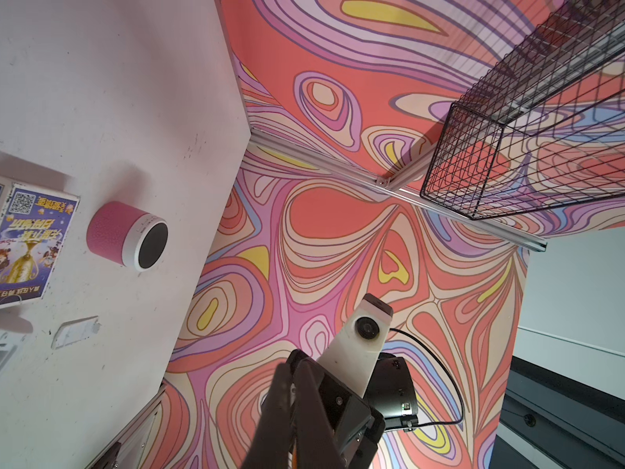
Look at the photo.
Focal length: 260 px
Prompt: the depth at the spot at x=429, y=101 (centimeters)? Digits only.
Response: 49.3

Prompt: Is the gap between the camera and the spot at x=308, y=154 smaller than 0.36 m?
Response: No.

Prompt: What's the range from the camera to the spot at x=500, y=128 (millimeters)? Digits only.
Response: 430

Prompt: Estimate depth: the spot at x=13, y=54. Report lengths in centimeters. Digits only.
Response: 15.0

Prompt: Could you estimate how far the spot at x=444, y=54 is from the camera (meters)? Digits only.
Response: 0.397

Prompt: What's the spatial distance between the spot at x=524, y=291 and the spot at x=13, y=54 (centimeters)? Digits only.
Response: 112.4

